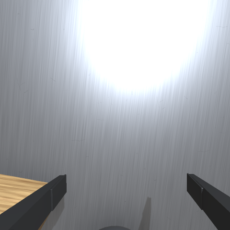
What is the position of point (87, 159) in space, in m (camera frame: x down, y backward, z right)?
(0.061, -0.190, -0.037)

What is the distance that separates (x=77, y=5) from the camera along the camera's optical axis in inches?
6.98

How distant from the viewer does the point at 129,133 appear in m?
0.189

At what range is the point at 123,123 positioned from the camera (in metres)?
0.188

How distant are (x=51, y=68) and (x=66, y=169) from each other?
0.443 feet

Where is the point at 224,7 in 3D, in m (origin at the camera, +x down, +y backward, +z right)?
(-0.152, -0.181, 0.155)

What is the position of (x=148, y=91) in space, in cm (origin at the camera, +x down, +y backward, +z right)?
(-3.3, -18.6, 4.7)

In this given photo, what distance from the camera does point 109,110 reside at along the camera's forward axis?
18.7 cm

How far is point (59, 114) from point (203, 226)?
0.899ft

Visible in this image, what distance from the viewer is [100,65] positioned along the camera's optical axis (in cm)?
18.3

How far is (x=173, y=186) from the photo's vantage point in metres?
0.196

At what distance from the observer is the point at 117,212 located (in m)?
0.196

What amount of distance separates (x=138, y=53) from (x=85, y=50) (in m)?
0.070

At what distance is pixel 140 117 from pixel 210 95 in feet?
0.352

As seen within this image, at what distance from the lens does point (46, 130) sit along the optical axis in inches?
7.33

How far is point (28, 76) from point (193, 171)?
0.862 ft

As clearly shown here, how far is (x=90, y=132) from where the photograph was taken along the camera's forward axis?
188 millimetres
